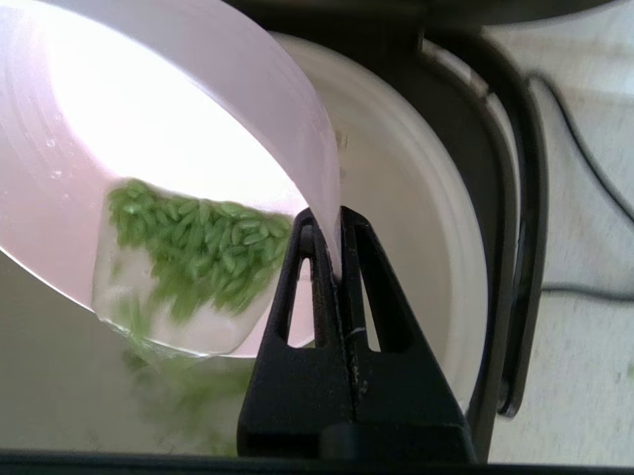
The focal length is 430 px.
depth from camera for the pale pink bowl at 85,132
Give it in cm. Answer in a sentence.
Answer:
The range from the camera to the pale pink bowl at 85,132 is 16.0 centimeters.
I need to know: is the point at 3,72 over 6 centimeters from the camera? Answer yes or no.
Answer:
Yes.
What's the distance to the point at 158,191 from the camera position, in cm? Answer in a sentence.
Answer:
The point at 158,191 is at a depth of 17.4 centimeters.
What is the distance between the pale pink bowl at 85,132 and the point at 158,191, measured point to point, in cm? Answer in a sentence.
Answer:
Going straight from the pale pink bowl at 85,132 to the point at 158,191 covers 3.5 centimeters.
What's the distance from my viewpoint to the point at 45,184, in cm? Answer in a sentence.
Answer:
The point at 45,184 appears at a camera distance of 15.9 centimeters.
What's the range from the camera to the point at 28,163, in cm? Answer in a sentence.
Answer:
The estimated depth of the point at 28,163 from the camera is 15.3 centimeters.
Find the depth of the point at 121,196. Give it in cm. Answer in a sentence.
Answer:
From the look of it, the point at 121,196 is 17.5 centimeters from the camera.
